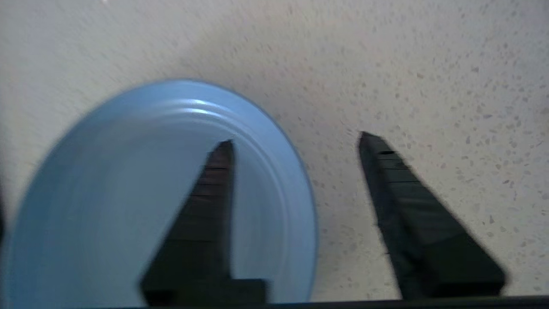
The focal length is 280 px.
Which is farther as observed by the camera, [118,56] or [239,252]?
[118,56]

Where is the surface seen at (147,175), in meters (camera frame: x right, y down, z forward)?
(-0.092, 0.012, 0.200)

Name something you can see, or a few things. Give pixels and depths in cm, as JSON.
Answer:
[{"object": "light-blue plate", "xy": [107, 193], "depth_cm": 20.0}, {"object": "speckled countertop", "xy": [429, 64], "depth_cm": 18.7}]

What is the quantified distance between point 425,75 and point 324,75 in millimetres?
67

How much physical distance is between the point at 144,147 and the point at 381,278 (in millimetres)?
181

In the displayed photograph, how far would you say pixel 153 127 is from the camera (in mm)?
203

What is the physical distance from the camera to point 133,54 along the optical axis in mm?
239

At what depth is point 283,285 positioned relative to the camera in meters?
0.164

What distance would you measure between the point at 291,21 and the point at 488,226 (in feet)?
0.628

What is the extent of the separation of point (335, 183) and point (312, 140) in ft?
0.108

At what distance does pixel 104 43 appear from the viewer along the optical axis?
9.82 inches

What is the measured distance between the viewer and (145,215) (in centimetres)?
19.5

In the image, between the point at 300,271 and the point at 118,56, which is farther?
the point at 118,56

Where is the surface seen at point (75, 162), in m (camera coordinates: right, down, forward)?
(-0.139, 0.002, 0.192)

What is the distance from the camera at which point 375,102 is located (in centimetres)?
18.7

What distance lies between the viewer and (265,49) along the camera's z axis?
0.696 feet

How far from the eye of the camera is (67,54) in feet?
0.840
